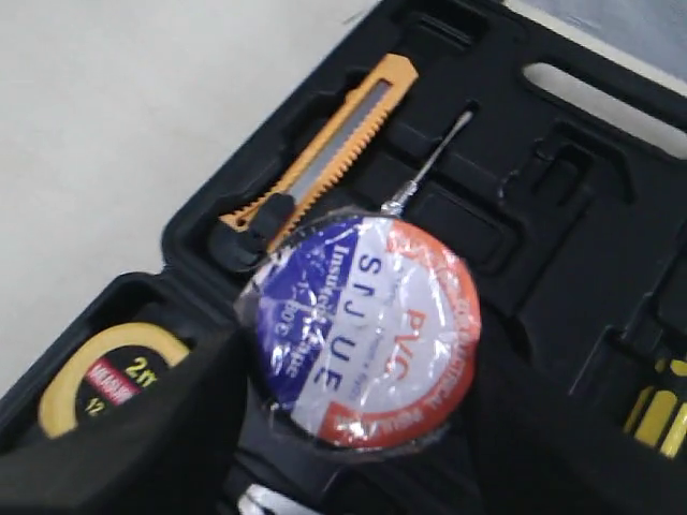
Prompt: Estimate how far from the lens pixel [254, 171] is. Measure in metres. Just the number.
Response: 0.261

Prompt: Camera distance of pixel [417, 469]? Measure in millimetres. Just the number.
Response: 64

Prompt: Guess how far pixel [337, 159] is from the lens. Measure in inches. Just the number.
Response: 10.4

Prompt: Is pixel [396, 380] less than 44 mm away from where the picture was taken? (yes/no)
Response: No.

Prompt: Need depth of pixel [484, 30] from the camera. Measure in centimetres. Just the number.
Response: 29.0

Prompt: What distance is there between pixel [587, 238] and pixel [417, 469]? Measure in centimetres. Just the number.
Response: 20.5

